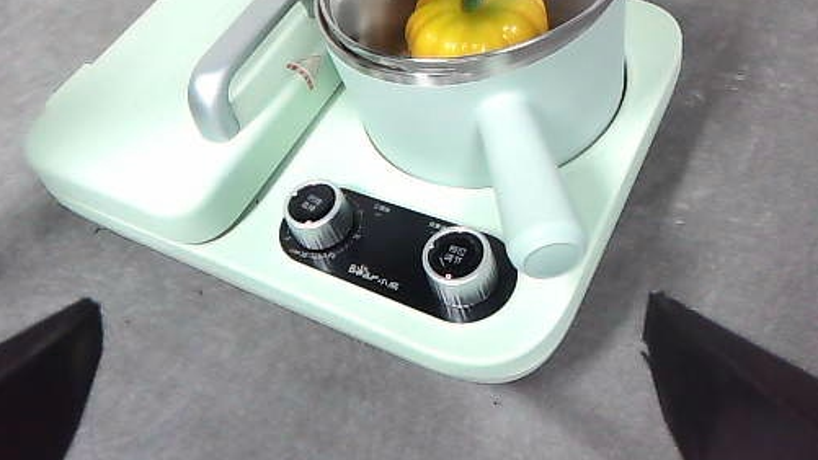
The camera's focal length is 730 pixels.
how much further forward from the jaw tips to the pumpkin seen at x=477, y=13
In cm, please.
It's 29.0 cm.
